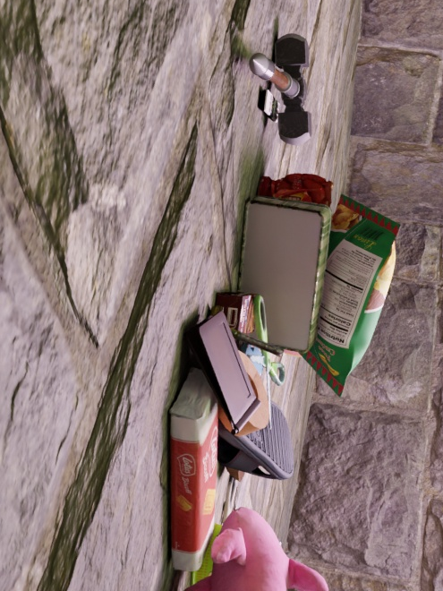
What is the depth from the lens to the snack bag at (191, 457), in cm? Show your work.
Edges: (193, 368), (193, 571)
Actual size parallel to the image plane ≈ 21.9 cm
Size in pixels = 571 - 368 = 203 px
Focal length ≈ 820 px
Distance = focal length · actual size / size in pixels = 820 · 21.9 / 203 = 88.5 cm
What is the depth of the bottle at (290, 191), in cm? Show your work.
Edges: (259, 181), (332, 192)
Actual size parallel to the image plane ≈ 10.7 cm
Size in pixels = √((332 - 259)² + (192 - 181)²) = 74 px
Distance = focal length · actual size / size in pixels = 820 · 10.7 / 74 = 118.6 cm
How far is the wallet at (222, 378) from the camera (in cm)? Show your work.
Edges: (195, 323), (245, 424)
Actual size parallel to the image plane ≈ 11.8 cm
Size in pixels = √((245 - 195)² + (424 - 323)²) = 113 px
Distance = focal length · actual size / size in pixels = 820 · 11.8 / 113 = 85.6 cm
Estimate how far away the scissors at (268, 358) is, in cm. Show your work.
Edges: (253, 296), (270, 413)
Actual size parallel to the image plane ≈ 15.0 cm
Size in pixels = √((270 - 253)² + (413 - 296)²) = 118 px
Distance = focal length · actual size / size in pixels = 820 · 15.0 / 118 = 104.2 cm
